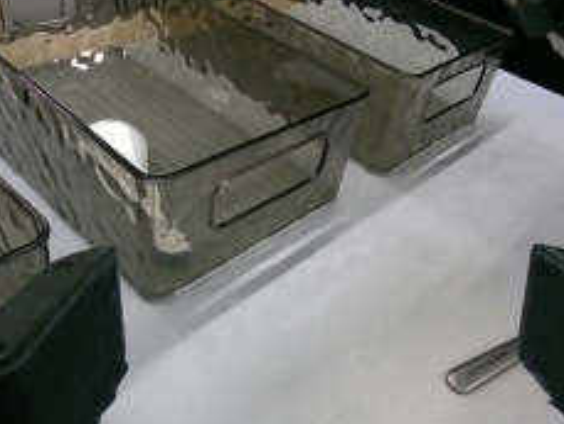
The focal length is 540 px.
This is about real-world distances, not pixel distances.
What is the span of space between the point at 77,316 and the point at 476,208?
332 mm

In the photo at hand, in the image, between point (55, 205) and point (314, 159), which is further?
point (314, 159)

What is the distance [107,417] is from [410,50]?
403 millimetres

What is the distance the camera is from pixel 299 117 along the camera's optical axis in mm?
349

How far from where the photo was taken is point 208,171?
0.23 meters

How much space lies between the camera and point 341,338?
261 mm

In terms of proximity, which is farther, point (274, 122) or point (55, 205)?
point (274, 122)

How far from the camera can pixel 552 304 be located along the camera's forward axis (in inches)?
3.34

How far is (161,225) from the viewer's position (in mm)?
230

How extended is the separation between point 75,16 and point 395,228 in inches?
11.83

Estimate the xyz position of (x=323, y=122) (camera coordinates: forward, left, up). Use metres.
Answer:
(0.281, -0.022, 0.046)

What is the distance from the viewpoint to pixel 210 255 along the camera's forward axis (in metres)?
0.27

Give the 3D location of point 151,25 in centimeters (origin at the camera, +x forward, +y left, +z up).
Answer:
(42.4, 10.2, 14.5)

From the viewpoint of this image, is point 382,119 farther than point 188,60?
No

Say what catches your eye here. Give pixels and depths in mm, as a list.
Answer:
- fork (501, 361): 263 mm

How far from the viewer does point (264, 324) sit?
261mm

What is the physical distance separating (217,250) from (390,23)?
0.32m

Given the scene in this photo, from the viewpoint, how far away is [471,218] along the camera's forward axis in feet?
1.17
